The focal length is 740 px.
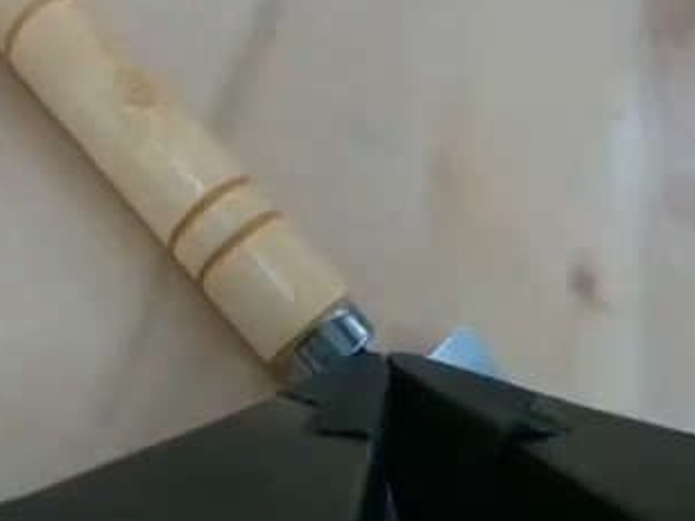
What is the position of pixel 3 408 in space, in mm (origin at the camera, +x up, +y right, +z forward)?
(-21, -48, 101)

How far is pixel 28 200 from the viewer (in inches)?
4.54

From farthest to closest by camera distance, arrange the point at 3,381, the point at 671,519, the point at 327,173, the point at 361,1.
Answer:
the point at 361,1 → the point at 327,173 → the point at 3,381 → the point at 671,519

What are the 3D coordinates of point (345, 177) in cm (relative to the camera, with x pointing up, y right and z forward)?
(1.6, -0.1, 13.9)

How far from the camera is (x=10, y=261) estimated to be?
0.110 metres

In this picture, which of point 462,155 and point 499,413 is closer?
point 499,413

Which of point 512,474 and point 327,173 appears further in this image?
point 327,173

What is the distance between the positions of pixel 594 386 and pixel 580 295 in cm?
1.8

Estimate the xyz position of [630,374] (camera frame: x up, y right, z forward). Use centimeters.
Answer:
(-2.2, 5.3, 14.0)

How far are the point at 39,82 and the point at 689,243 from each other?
0.440 feet

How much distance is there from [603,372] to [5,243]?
10.7 centimetres

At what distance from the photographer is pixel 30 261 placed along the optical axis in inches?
4.38

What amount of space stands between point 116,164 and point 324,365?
4.5cm

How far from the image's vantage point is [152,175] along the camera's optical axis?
111mm

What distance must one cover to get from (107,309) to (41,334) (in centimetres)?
1.0

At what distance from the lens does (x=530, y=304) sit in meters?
0.140

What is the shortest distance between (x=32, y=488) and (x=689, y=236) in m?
0.139

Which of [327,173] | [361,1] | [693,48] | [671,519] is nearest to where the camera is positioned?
[671,519]

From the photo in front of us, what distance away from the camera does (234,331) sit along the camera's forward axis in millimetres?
117

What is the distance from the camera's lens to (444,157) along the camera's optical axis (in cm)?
14.9

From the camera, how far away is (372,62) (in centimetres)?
15.4

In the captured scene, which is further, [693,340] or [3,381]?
[693,340]

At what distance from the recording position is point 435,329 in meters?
0.130
